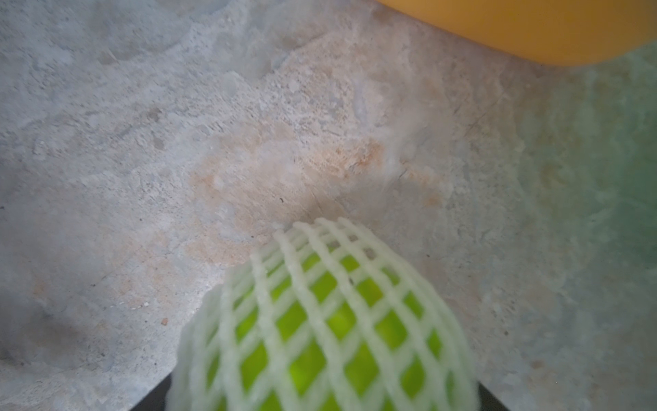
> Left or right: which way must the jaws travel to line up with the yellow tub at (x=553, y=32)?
right
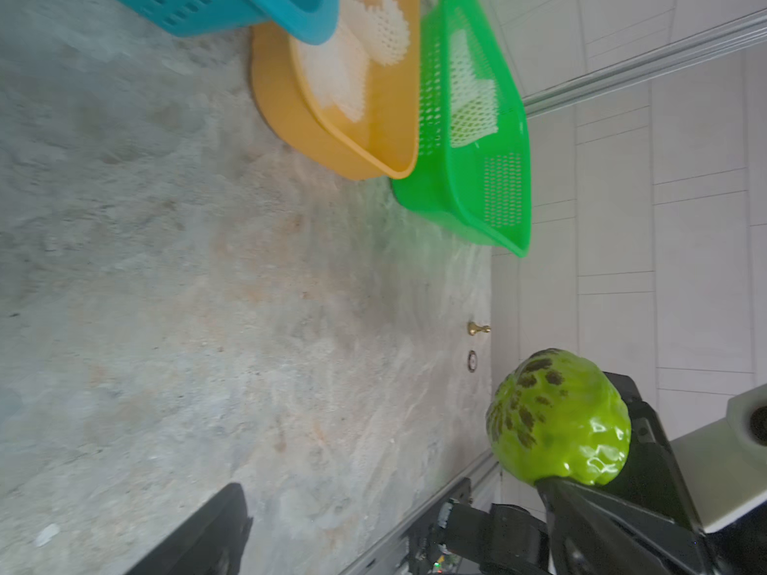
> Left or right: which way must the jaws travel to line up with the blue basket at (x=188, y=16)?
left
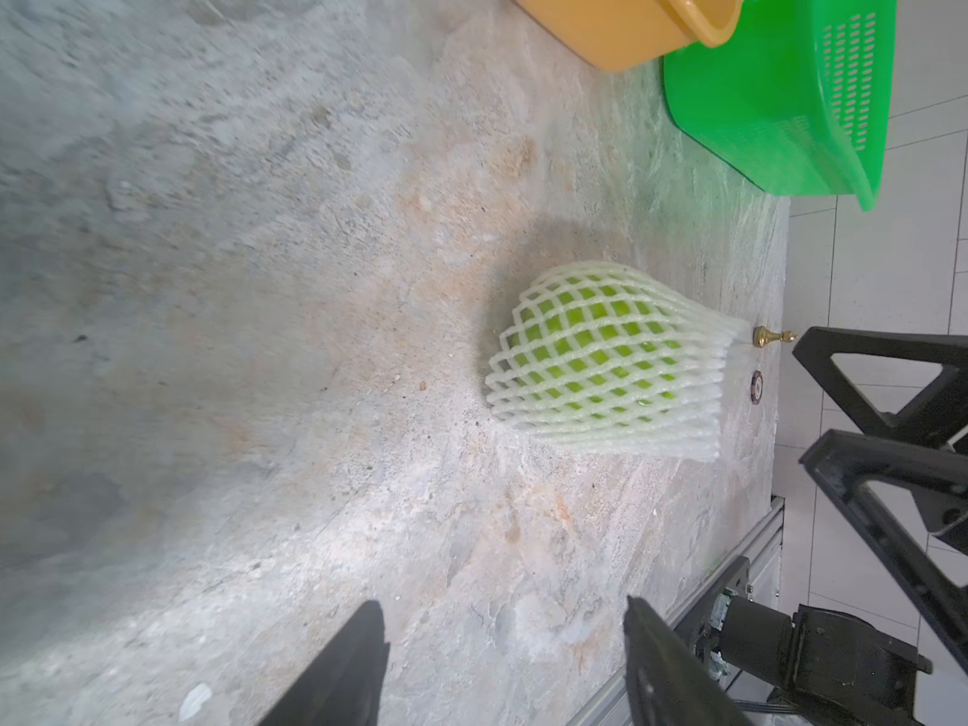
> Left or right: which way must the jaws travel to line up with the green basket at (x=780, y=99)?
right
